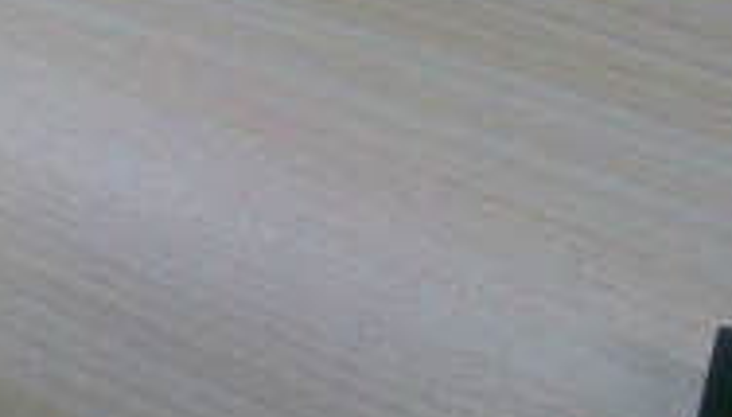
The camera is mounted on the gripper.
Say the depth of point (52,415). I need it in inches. 3.9
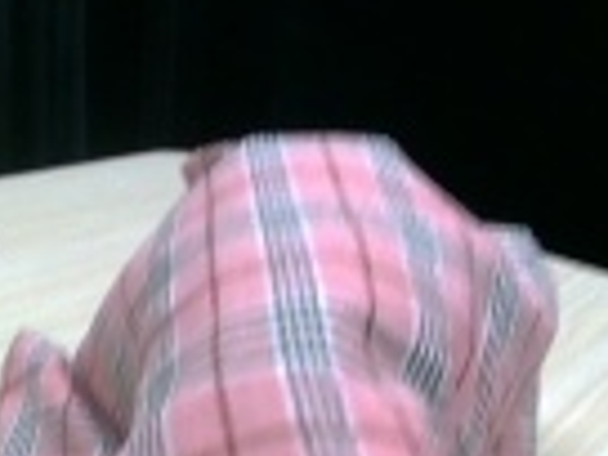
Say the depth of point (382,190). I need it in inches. 9.3
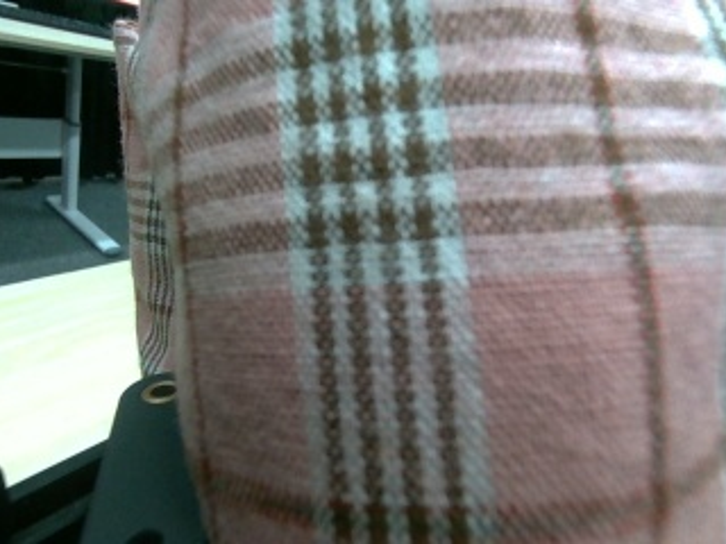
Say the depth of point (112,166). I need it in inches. 96.2
